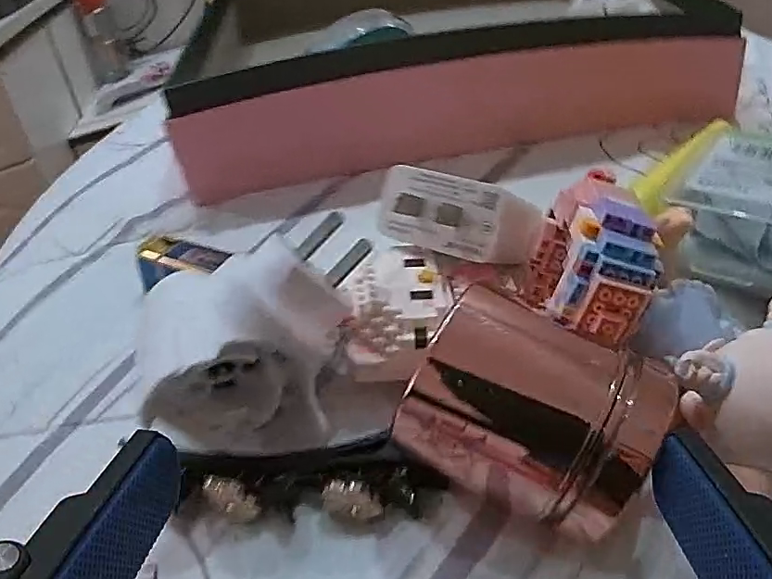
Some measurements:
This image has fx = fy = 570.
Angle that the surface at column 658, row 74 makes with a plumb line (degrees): 3 degrees
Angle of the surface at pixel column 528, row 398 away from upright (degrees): 62 degrees
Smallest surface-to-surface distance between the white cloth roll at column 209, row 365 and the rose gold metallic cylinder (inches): 1.3 in
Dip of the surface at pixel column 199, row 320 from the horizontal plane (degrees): 6 degrees
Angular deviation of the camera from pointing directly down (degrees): 47 degrees
